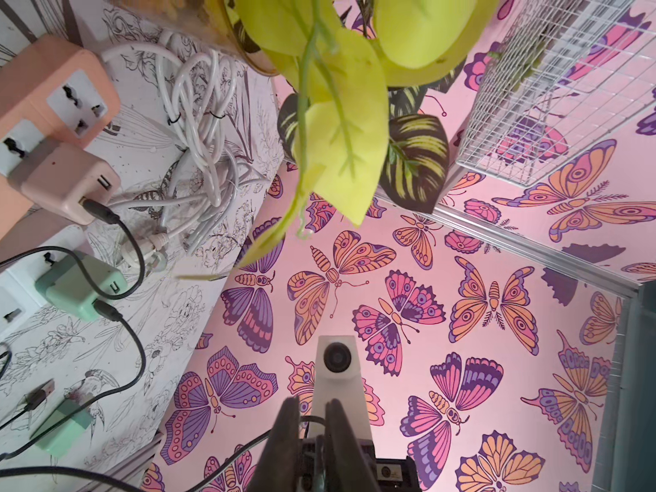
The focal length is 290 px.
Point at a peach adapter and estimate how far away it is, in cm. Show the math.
Pixel: (65, 183)
Opposite edges: (49, 210), (80, 148)
Apparent size = √((80 − 49)² + (210 − 148)²) = 69 px
Real size ≈ 4.3 cm
Distance from the camera = focal length × real size / apparent size = 290 × 4.3 / 69 = 18.1 cm
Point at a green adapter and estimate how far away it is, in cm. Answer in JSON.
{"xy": [78, 286], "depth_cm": 22.9}
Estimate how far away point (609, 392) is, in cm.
67.2
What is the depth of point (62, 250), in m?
0.21
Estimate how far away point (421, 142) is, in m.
0.19
